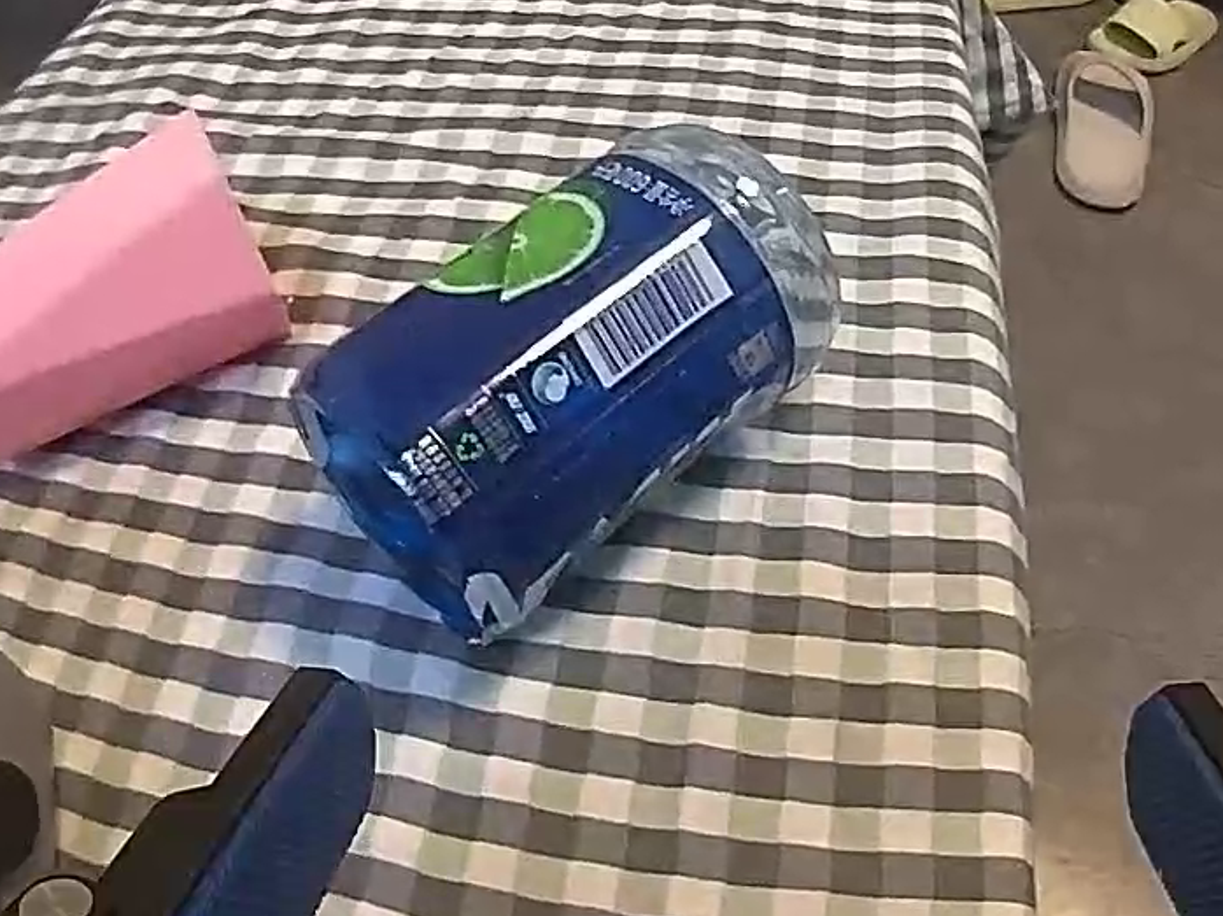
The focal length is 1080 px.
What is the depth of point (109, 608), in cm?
22.6
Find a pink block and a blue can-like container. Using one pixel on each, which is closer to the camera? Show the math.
Pink block: pixel (137, 279), depth ≈ 23.7 cm
Blue can-like container: pixel (643, 310), depth ≈ 21.0 cm
Comparison: 21.0 < 23.7
Closer to the camera: blue can-like container
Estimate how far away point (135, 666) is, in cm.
21.7
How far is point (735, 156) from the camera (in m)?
0.24
